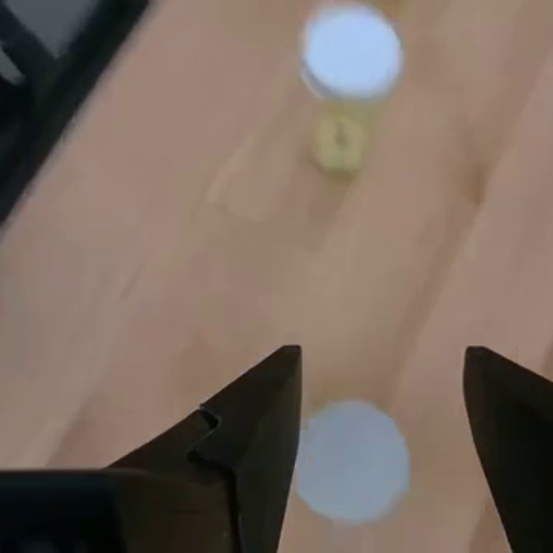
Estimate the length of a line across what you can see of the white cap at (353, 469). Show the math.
Actual size ≈ 2.7 cm
Endpoints: (353, 400), (353, 523)
Apparent size = 523 − 400 = 123 px
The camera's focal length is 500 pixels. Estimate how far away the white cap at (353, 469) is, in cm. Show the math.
Distance from the camera = focal length × actual size ÷ apparent size = 500 × 2.7 ÷ 123 = 11.0 cm
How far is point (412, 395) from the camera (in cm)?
17.5
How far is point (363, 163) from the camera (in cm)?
19.0
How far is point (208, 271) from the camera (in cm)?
17.9
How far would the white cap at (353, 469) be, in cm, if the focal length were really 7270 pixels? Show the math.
Distance from the camera = focal length × actual size ÷ apparent size = 7270 × 2.7 ÷ 123 = 159.6 cm
